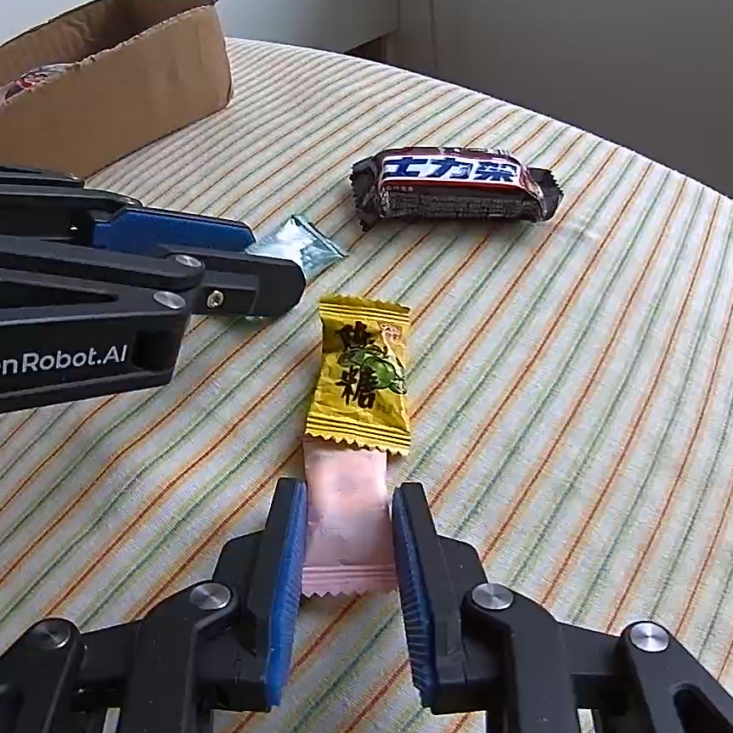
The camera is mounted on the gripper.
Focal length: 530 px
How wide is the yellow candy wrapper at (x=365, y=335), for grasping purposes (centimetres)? 2.3 centimetres.
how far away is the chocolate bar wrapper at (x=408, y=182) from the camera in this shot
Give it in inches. 6.8 inches.
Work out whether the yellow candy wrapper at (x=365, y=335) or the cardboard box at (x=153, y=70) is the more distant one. The cardboard box.
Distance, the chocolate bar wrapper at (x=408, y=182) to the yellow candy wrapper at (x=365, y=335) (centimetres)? 6.3 centimetres.
